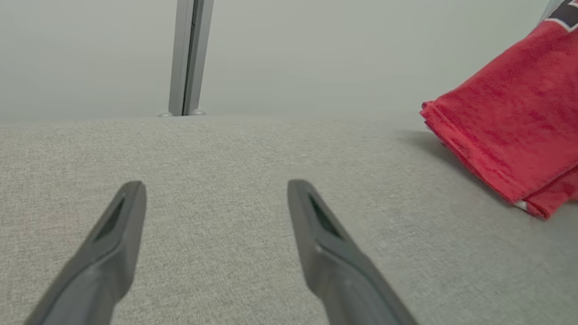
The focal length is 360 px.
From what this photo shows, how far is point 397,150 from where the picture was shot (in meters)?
0.424

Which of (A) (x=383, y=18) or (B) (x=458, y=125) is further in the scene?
(A) (x=383, y=18)

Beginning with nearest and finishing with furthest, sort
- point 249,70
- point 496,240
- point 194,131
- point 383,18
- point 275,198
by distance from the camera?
point 275,198 → point 496,240 → point 194,131 → point 249,70 → point 383,18

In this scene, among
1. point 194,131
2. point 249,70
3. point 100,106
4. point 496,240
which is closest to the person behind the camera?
point 496,240

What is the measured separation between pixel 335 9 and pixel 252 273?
0.684m

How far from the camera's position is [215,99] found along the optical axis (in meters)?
0.731

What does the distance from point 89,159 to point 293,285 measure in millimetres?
186

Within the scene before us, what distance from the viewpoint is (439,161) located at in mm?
425

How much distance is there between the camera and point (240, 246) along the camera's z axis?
0.222m

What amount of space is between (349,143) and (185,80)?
409 millimetres

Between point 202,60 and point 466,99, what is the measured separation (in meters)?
0.451

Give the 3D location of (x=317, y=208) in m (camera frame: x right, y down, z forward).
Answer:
(0.007, 0.012, 0.095)

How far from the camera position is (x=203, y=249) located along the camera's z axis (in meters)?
0.210

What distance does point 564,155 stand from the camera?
0.359 meters

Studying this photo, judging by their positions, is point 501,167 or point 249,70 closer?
point 501,167

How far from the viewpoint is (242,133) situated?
0.371 m

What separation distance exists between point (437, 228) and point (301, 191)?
0.757 feet

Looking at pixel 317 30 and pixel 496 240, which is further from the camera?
pixel 317 30

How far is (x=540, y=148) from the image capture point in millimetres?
372

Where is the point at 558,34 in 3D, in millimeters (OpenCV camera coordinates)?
(246, -118, 365)

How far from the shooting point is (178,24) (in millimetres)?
604

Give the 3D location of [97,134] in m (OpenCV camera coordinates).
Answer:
(-0.175, -0.026, 0.304)

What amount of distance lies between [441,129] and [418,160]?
5.3 cm
